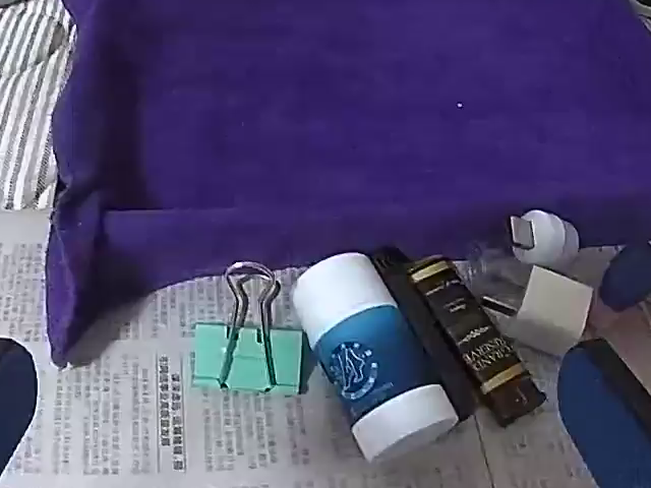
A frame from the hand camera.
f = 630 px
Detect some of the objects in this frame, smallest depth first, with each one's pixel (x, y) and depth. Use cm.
- white blue bottle: [393, 397], 20.0 cm
- green binder clip: [234, 356], 23.1 cm

